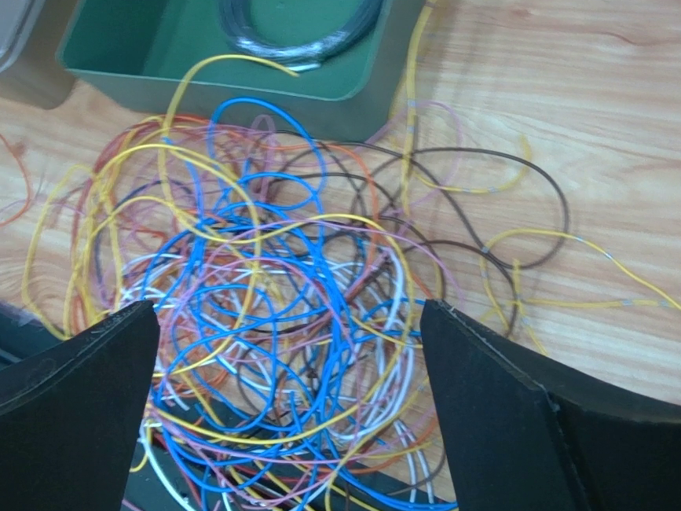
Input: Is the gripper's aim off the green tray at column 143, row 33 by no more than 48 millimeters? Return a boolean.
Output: false
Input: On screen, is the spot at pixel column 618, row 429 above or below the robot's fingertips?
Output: In the photo, the spot at pixel column 618, row 429 is below the robot's fingertips.
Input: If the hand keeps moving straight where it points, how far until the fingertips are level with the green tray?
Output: About 272 millimeters, forward only.
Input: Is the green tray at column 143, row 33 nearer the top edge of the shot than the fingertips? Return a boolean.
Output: True.
